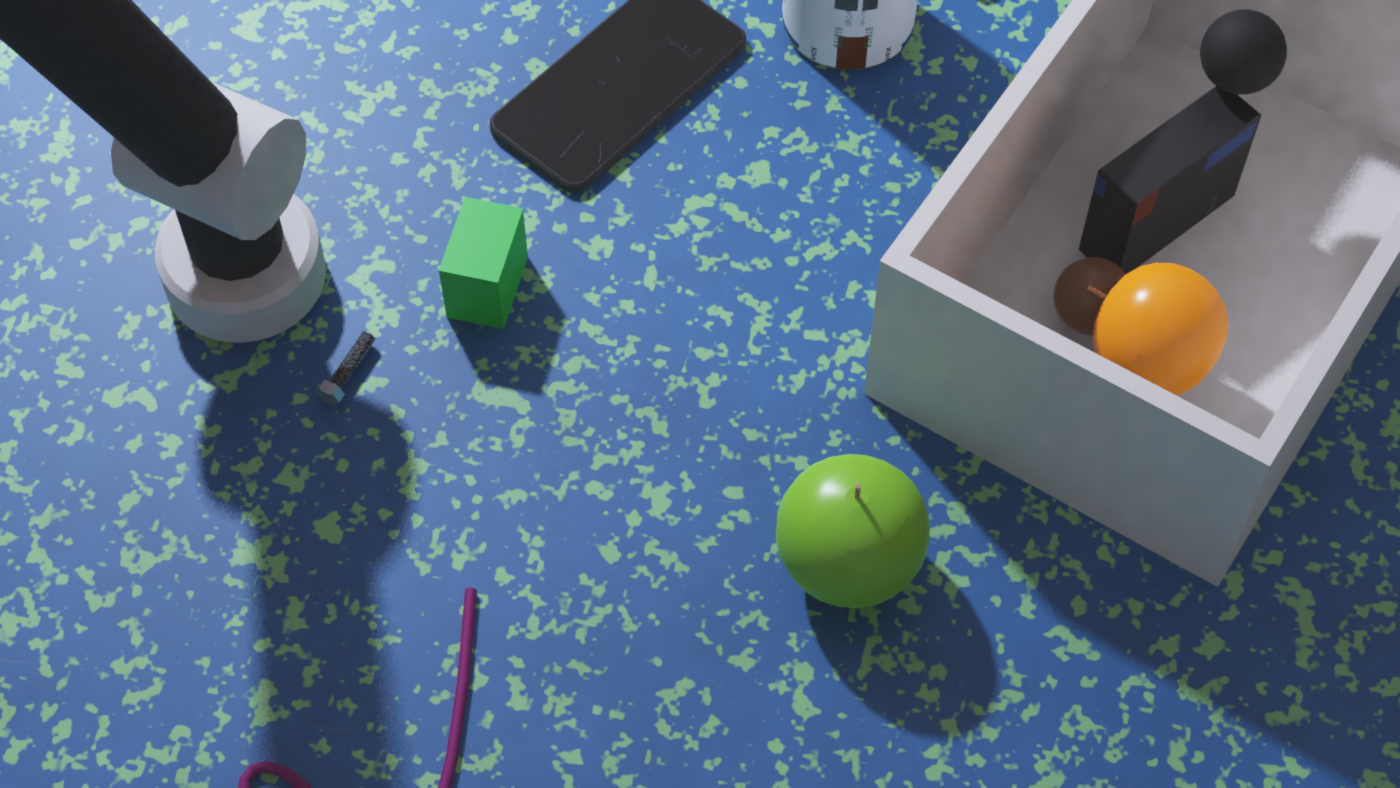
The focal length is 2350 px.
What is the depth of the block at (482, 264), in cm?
121.4
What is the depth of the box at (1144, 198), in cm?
118.5
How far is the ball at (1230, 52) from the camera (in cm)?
114.8
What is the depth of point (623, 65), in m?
1.294
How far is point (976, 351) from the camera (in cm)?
110.5
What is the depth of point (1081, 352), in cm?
106.8
